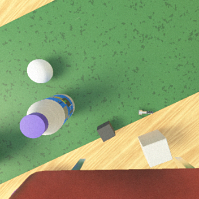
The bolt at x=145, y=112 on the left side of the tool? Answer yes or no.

no

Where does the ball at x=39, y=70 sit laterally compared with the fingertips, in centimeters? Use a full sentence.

Taken left-right from the claw, the ball at x=39, y=70 is located 14.2 cm to the left.

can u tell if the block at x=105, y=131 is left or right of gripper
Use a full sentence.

In the photo, the block at x=105, y=131 is found to the left of the gripper.

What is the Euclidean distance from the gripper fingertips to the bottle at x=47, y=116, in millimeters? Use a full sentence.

Right now, the bottle at x=47, y=116 is 133 mm from the gripper tips.

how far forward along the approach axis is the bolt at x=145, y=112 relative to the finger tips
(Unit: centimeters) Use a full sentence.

The approach-axis offset between the TCP and the bolt at x=145, y=112 is 20.0 cm.

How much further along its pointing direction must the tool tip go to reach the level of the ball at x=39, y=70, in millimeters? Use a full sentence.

Depth-wise, along the approach, the ball at x=39, y=70 lies in front of the fingers by 155 mm.

